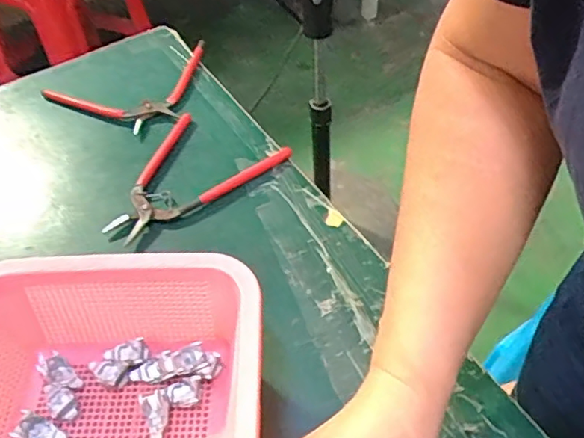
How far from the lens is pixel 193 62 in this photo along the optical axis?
1.997ft

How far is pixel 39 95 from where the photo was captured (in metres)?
0.57

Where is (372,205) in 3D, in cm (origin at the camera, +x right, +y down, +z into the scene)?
(19.9, -3.2, 142.3)

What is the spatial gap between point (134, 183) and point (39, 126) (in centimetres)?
13.0

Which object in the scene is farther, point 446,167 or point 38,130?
point 38,130

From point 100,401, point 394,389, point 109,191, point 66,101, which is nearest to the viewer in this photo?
point 394,389

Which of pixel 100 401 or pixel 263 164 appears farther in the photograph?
pixel 263 164

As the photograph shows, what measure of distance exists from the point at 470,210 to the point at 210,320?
183 mm

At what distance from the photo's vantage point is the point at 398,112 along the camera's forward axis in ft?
5.46

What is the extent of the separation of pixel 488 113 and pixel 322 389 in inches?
8.10

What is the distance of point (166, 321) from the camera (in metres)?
0.39

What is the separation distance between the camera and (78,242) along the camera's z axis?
466 mm

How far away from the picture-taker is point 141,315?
0.39 meters

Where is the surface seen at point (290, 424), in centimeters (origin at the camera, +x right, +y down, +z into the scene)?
(-0.1, 13.4, 37.4)

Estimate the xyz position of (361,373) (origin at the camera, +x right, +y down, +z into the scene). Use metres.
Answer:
(0.047, 0.105, 0.391)

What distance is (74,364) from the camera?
407 millimetres

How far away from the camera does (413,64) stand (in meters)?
1.86

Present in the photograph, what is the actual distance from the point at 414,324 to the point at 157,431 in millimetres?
176

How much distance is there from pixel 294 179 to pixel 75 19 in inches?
46.78

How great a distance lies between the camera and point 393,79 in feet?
5.83

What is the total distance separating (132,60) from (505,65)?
1.379ft

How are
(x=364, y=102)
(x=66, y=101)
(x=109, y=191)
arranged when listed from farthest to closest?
(x=364, y=102) > (x=66, y=101) > (x=109, y=191)

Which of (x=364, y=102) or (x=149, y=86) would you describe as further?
(x=364, y=102)
